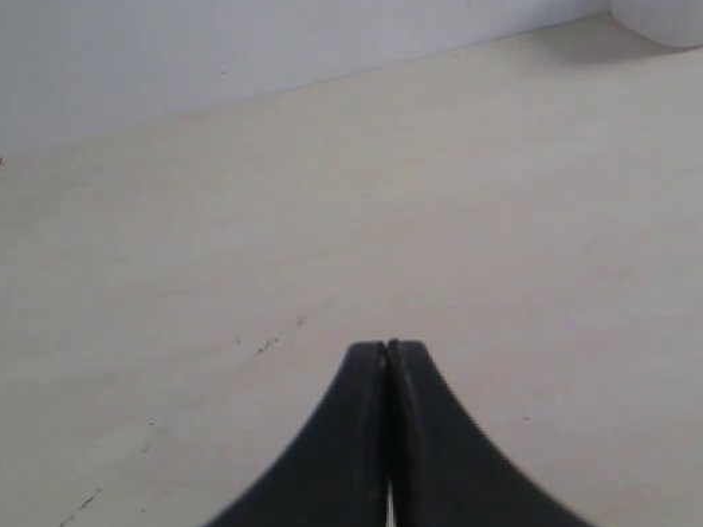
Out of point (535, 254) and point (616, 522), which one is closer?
point (616, 522)

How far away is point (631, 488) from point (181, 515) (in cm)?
19.4

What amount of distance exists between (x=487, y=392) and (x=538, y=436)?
0.034 meters

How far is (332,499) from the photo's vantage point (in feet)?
0.235

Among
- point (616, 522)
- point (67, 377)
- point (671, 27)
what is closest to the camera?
point (616, 522)

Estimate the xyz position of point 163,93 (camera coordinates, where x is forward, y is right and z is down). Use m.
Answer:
(0.636, -0.181, -0.164)

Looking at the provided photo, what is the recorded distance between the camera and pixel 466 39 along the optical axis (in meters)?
0.656

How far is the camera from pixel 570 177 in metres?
0.453

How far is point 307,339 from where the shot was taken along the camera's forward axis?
1.244 feet

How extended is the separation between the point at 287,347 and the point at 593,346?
164 mm

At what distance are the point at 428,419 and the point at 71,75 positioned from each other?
616 mm

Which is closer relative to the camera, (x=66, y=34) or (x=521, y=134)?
(x=521, y=134)

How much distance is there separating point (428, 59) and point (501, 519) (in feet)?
2.083

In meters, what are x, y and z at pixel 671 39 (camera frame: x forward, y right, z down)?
(0.571, 0.286, -0.200)

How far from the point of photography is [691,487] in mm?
272

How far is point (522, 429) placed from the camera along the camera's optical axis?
0.308m

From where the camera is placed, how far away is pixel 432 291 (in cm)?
39.0

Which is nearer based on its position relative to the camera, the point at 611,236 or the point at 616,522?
the point at 616,522

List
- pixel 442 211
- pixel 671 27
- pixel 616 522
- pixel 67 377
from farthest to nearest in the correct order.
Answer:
pixel 671 27 > pixel 442 211 > pixel 67 377 > pixel 616 522

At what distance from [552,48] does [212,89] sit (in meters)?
0.333

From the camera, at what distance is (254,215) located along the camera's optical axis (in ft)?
1.608

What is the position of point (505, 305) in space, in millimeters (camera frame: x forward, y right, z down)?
(370, 86, 23)

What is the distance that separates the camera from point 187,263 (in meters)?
0.458
